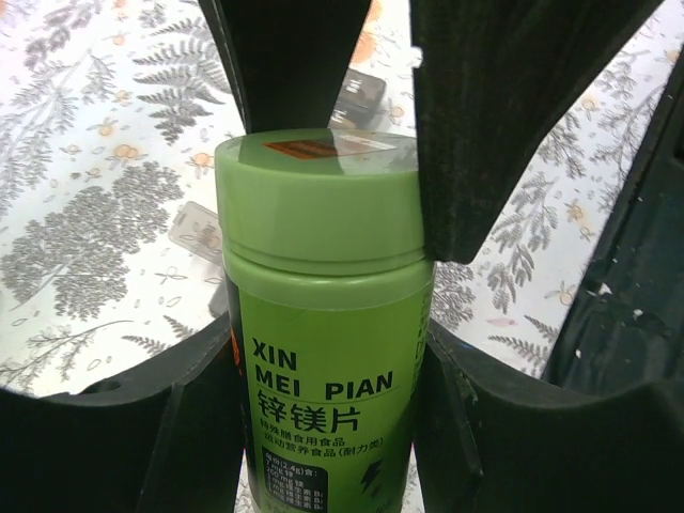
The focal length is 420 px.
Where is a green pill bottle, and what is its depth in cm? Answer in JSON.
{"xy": [328, 269], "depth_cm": 7.5}
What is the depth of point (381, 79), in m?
0.299
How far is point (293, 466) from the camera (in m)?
0.097
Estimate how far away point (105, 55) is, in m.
0.336
